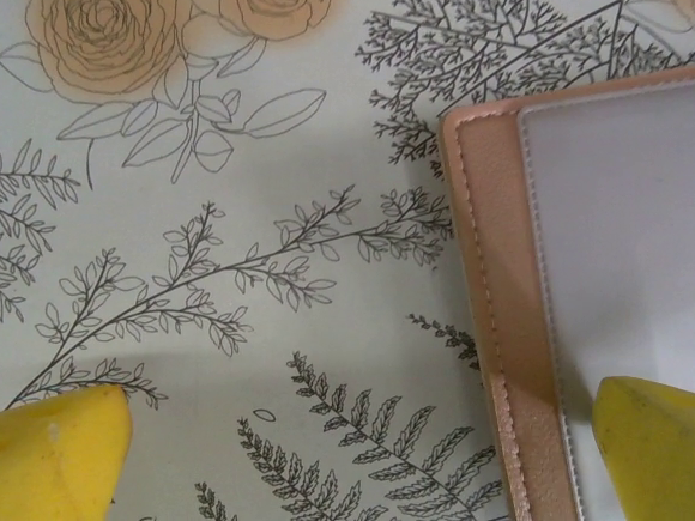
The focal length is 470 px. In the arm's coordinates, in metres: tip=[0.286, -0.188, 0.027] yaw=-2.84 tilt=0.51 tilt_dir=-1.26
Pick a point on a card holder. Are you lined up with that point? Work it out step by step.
Card holder: pixel (591, 191)
Where the gripper would land: (360, 387)
Offset right in the picture ≈ 0.052 m
Offset up in the picture ≈ 0.043 m
Picture right, in the arm's axes = (cos(yaw), sin(yaw)) = (cos(-2.84), sin(-2.84)) = (-0.955, -0.297)
Picture up, in the arm's axes = (-sin(yaw), cos(yaw)) = (0.297, -0.955)
Move = offset right × picture right + offset up × picture up = 0.052 × (-0.955, -0.297) + 0.043 × (0.297, -0.955) = (-0.037, -0.057) m
Goal = tip + move = (0.286, -0.188) + (-0.037, -0.057) = (0.249, -0.245) m
Distance to move = √((-0.037)² + (-0.057)²) = 0.068 m
Lined up (within 0.02 m)? 0.068 ≥ 0.02, so no
